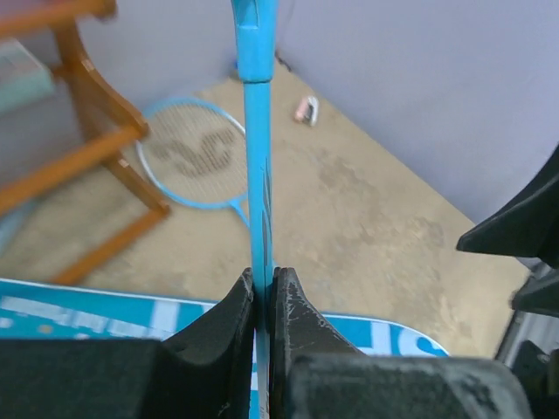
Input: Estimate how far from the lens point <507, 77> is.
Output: Approximately 59.9 centimetres.
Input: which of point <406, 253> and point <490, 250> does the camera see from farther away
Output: Point <406, 253>.
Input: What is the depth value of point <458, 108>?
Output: Approximately 68.0 centimetres.
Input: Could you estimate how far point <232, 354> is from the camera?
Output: Approximately 7.9 centimetres.
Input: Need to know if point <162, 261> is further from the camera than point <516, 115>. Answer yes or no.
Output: No.
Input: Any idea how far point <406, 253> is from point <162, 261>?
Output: Approximately 40.9 centimetres.
